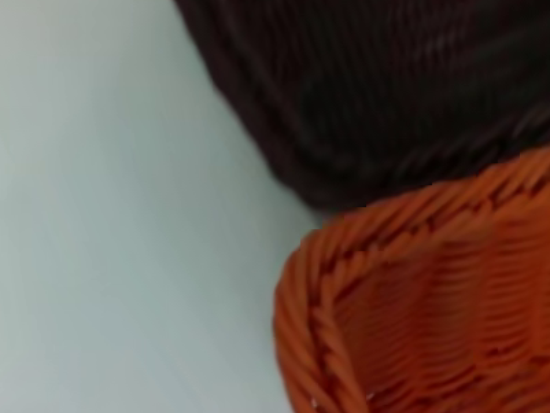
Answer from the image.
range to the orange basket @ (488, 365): 29.5 cm
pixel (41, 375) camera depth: 31.4 cm
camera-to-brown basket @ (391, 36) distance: 37.9 cm
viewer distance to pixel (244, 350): 32.1 cm
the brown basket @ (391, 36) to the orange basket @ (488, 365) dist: 15.8 cm
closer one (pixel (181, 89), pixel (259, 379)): pixel (259, 379)
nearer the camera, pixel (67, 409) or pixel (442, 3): pixel (67, 409)
